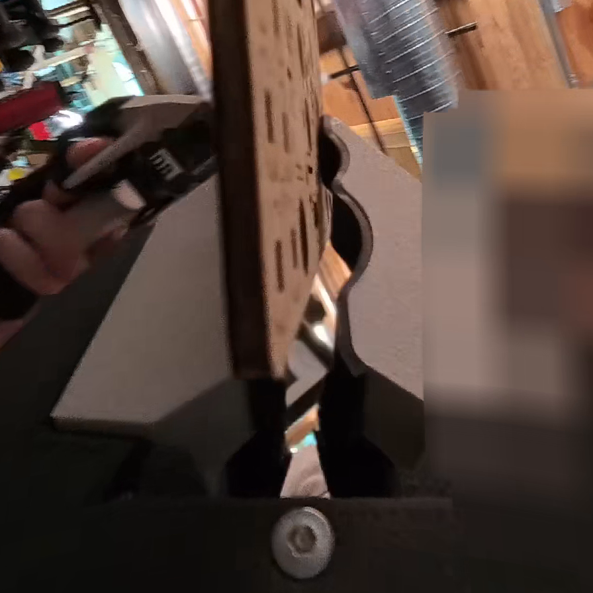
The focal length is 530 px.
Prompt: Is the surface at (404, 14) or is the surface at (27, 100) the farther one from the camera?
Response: surface at (404, 14)

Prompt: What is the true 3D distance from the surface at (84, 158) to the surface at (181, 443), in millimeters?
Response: 226

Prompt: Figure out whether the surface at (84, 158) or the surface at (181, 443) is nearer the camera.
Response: surface at (181, 443)

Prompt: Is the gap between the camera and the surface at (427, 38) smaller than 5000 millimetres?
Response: Yes.

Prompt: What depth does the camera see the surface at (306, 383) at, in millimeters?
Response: 849

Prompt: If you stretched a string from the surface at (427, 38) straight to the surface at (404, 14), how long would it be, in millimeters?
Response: 179

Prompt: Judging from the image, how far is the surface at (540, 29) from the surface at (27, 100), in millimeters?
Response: 2413

